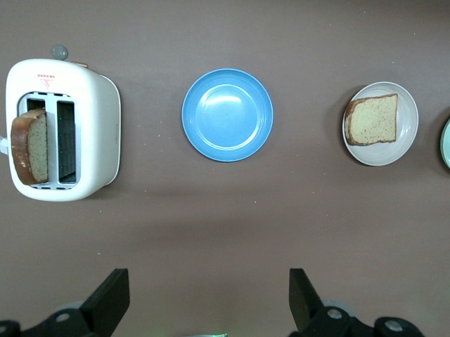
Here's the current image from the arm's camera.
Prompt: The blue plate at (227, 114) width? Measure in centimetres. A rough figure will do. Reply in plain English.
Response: The width of the blue plate at (227, 114) is 20 cm.

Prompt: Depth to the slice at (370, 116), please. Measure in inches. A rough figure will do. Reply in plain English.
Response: Seen from the camera, the slice at (370, 116) lies at a depth of 25 in.

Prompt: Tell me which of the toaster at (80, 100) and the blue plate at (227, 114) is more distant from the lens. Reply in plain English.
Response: From the camera's viewpoint, the farther of the toaster at (80, 100) and the blue plate at (227, 114) is the blue plate.

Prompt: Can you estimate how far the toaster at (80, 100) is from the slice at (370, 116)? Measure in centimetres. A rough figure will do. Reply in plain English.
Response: The direct distance between the slice at (370, 116) and the toaster at (80, 100) works out to 60 cm.

